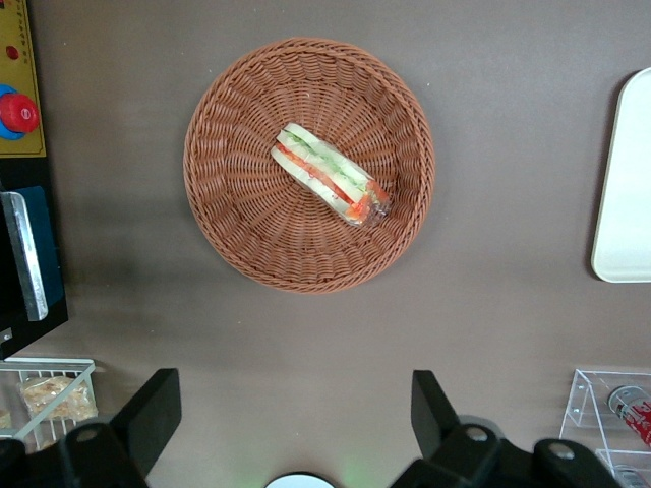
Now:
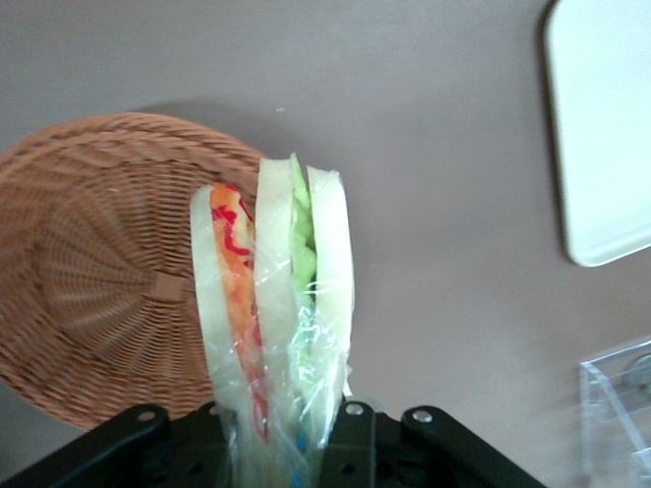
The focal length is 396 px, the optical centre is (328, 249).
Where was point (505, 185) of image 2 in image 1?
[558, 193]
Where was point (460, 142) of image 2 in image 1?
[537, 150]
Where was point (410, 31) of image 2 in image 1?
[529, 63]
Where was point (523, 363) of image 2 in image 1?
[528, 349]
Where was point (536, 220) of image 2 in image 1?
[574, 229]
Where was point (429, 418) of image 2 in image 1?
on the gripper
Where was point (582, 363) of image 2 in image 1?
[576, 370]
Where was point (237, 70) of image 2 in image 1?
[412, 50]
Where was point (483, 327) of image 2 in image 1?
[507, 303]
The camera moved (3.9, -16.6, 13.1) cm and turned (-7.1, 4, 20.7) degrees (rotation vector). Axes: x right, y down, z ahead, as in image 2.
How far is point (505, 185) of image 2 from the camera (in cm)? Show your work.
In image 1: (558, 193)
Lens distortion: small
Corrected for the turn = (558, 193) rotated by (7.1, -4, -20.7) degrees = (488, 72)
Disparity in y = 72 - 185 = -113 px
Pixels from centre = 72 - 249 = -177 px
Depth = (focal length · move down - pixels from centre · move ahead) / disparity = (396 · (-16.6) - (-177) · 13.1) / (-113) = (-6573.6 - (-2318.7)) / (-113) = -4254.9 / (-113) = 37.7 cm
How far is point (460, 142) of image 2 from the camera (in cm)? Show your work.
In image 1: (537, 150)
Lens distortion: small
Corrected for the turn = (537, 150) rotated by (7.1, -4, -20.7) degrees = (455, 36)
Disparity in y = 36 - 142 = -106 px
Pixels from centre = 36 - 249 = -213 px
Depth = (focal length · move down - pixels from centre · move ahead) / disparity = (396 · (-16.6) - (-213) · 13.1) / (-106) = (-6573.6 - (-2790.3)) / (-106) = -3783.3 / (-106) = 35.7 cm
